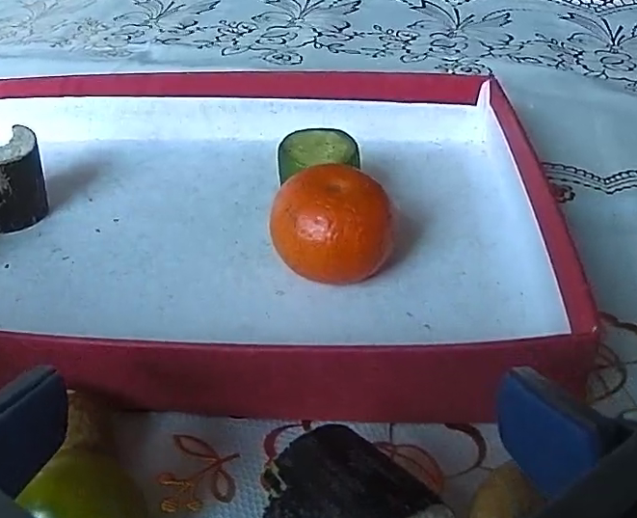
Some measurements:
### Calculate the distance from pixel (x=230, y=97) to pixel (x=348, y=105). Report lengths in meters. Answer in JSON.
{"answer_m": 0.057}

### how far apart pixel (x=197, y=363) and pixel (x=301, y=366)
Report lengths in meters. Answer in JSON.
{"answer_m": 0.027}

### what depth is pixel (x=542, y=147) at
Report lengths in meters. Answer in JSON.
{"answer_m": 0.337}

